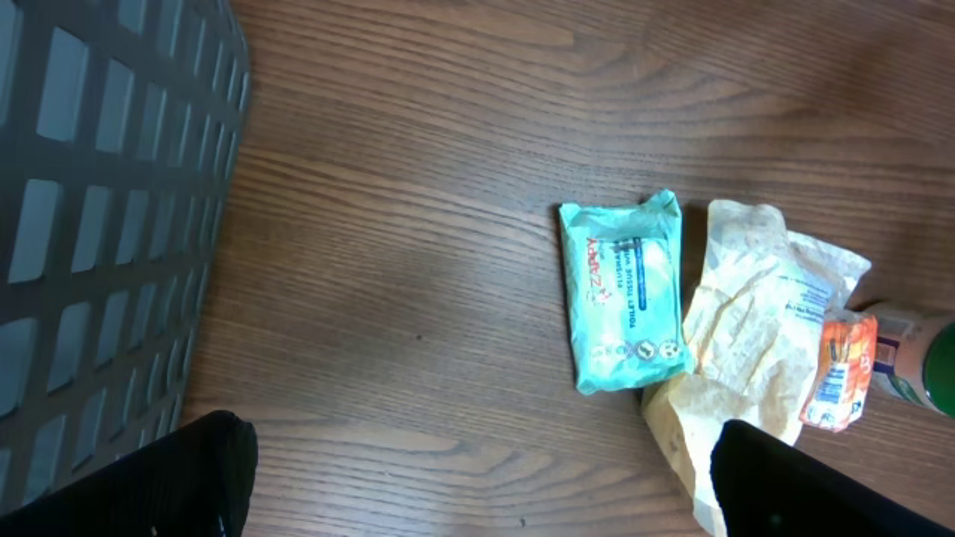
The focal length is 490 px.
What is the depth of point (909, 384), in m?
0.31
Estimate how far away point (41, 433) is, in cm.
15.0
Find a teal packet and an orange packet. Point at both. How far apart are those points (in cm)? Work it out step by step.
Teal packet: pixel (621, 240), depth ~ 30.6 cm
Orange packet: pixel (833, 404), depth ~ 31.1 cm
Offset in the image plane ~ 17.5 cm
Depth offset = 31.1 - 30.6 = 0.5 cm
Straight-line distance = sqrt(offset in the image plane**2 + depth offset**2) = sqrt(17.5**2 + 0.5**2) = 17.5 cm
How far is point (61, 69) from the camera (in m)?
0.12
